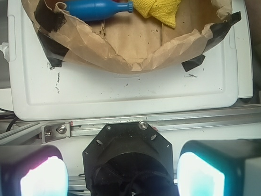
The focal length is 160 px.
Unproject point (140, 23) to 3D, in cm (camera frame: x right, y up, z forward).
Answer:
(1.8, 13.7, 28.6)

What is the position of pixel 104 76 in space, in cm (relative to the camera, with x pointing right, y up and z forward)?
(-4.7, 3.8, 28.6)

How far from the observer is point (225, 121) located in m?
0.30

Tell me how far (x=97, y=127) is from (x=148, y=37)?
18.7cm

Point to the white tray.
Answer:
(129, 96)

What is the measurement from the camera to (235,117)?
11.98 inches

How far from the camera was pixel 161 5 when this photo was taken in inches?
10.28

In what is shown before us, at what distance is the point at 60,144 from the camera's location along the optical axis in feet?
0.92

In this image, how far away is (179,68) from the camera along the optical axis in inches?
11.68

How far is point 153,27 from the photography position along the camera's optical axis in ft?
0.94

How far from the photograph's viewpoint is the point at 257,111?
1.007ft

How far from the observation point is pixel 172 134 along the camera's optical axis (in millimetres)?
296
